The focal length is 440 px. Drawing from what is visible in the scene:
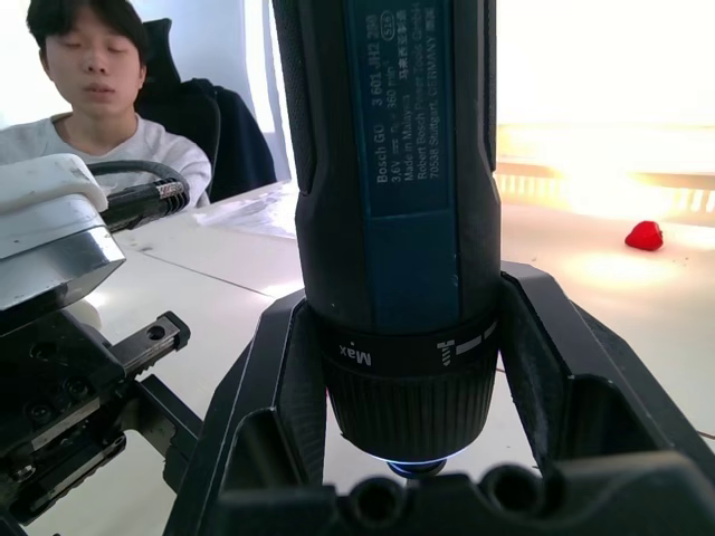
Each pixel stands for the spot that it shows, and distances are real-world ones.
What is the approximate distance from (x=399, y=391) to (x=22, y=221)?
7.8 centimetres

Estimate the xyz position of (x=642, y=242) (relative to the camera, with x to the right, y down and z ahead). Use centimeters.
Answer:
(33.0, -2.8, 49.7)

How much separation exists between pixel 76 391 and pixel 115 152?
3.013 ft

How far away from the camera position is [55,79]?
31.71 inches

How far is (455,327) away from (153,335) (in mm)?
99

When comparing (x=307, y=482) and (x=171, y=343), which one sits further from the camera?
(x=171, y=343)

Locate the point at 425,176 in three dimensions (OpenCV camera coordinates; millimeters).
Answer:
(10, -14, 66)

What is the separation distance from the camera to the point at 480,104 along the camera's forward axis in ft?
0.211

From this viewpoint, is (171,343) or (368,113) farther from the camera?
(171,343)

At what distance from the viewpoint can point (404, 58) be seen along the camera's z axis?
6.1cm

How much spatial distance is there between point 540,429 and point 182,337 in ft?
0.363

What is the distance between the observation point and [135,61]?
2.708ft

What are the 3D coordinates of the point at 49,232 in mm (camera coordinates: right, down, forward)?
(-60, -7, 83)

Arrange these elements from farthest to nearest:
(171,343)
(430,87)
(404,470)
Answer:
(171,343), (404,470), (430,87)

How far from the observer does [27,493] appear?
0.398 ft

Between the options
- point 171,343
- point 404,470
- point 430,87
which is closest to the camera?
point 430,87

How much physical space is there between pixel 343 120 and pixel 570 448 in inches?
2.32

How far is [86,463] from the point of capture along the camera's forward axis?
0.125 meters

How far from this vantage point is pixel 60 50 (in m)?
0.778

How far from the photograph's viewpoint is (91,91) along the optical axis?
0.806m

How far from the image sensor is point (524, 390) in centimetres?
7.5

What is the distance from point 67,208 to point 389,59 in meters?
0.070

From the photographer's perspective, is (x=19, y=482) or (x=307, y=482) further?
(x=19, y=482)
